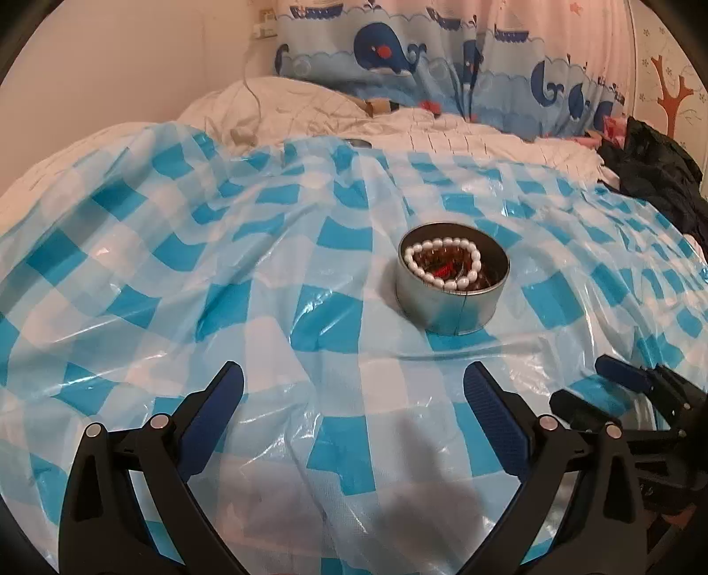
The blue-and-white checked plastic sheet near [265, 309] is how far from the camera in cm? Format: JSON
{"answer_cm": 21.3}
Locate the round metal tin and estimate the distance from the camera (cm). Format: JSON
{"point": [442, 309], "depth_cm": 19.8}
